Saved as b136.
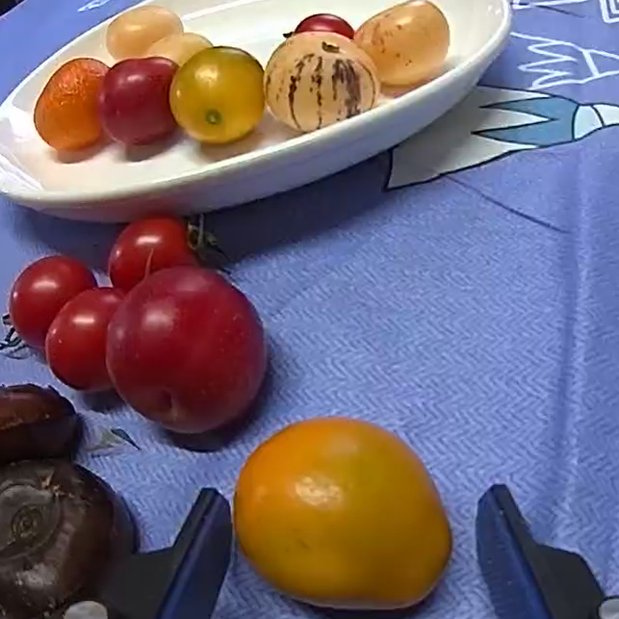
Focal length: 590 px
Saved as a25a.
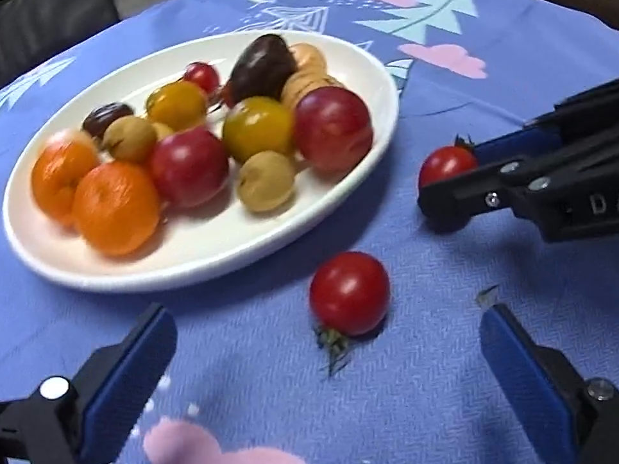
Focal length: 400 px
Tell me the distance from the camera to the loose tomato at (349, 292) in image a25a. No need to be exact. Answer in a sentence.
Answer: The estimated depth of the loose tomato at (349, 292) in image a25a from the camera is 5 inches.
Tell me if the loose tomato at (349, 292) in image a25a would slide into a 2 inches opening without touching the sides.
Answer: yes
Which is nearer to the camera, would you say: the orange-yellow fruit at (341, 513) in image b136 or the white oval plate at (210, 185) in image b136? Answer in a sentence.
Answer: Out of the orange-yellow fruit at (341, 513) in image b136 and the white oval plate at (210, 185) in image b136, closest to the camera is the orange-yellow fruit.
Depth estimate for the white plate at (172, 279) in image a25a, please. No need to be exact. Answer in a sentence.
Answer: The white plate at (172, 279) in image a25a sits 5 inches from the camera.
